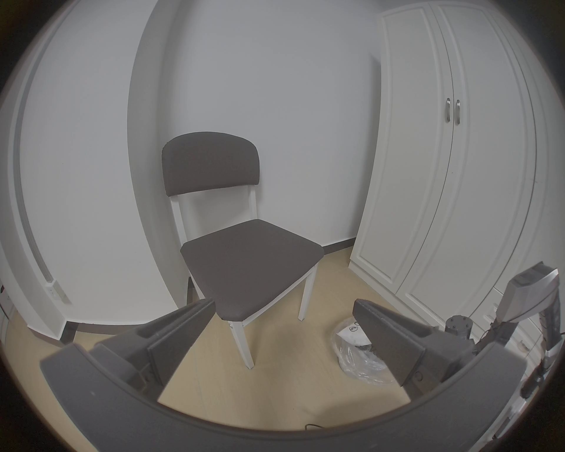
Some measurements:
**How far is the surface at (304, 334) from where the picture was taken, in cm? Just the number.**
62.4

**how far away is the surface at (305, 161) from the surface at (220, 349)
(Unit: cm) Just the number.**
101.7

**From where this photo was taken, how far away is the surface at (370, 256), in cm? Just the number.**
88.2

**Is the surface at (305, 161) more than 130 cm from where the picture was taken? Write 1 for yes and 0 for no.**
0

